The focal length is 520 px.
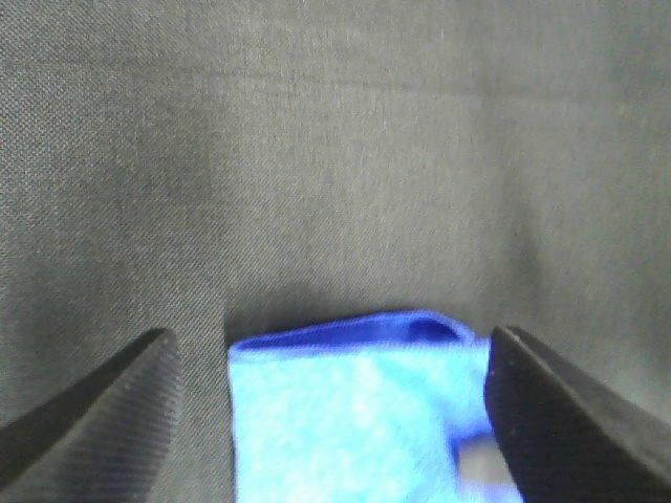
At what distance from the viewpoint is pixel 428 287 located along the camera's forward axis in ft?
1.076

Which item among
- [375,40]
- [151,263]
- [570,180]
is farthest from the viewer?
[570,180]

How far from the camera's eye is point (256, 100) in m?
0.289

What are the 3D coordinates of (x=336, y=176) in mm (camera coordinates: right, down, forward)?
(1, -31, 306)

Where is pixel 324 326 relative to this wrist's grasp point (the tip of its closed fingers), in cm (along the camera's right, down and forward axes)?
(-0.5, 2.2, 16.5)

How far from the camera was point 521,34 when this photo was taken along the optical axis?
0.375 meters

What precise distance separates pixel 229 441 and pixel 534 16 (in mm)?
351

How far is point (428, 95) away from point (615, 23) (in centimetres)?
20.1

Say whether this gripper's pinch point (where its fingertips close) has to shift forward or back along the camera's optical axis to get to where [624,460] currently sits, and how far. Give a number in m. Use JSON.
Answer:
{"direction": "back", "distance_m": 0.050}

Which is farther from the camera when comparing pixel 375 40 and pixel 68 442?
pixel 375 40

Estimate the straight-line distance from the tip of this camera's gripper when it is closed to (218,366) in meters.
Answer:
0.166

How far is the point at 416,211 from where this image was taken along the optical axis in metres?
0.329

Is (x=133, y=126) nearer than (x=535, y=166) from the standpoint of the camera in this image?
Yes

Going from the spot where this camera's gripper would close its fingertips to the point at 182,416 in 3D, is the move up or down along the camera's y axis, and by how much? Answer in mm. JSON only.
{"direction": "down", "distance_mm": 62}

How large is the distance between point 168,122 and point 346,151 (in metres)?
0.102

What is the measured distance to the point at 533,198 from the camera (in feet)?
1.220

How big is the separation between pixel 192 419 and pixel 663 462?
236 mm

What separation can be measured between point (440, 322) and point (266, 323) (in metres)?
0.105

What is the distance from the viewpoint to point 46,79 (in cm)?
24.6

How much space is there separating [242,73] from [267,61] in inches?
0.68

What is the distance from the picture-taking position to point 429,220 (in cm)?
33.2

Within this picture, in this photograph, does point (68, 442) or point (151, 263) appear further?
point (151, 263)

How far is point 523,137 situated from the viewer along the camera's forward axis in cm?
37.1

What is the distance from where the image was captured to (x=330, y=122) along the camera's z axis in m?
0.307

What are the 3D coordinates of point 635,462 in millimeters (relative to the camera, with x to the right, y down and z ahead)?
(39, 31, 68)

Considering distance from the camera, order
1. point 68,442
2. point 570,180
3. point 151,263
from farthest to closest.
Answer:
point 570,180 → point 151,263 → point 68,442

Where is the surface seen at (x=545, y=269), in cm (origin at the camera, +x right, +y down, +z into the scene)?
(15.2, 3.0, 37.3)
